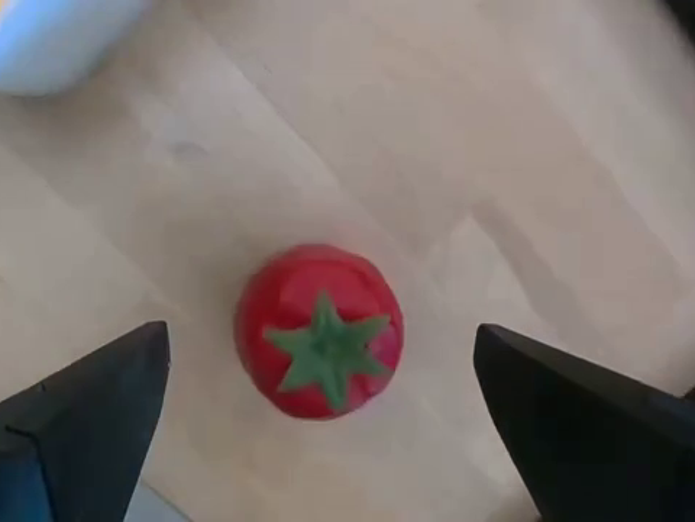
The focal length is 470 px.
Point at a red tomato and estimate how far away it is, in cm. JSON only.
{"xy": [319, 332], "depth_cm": 16.3}
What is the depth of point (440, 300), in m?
0.226
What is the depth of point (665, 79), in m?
0.215
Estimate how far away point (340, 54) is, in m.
0.204
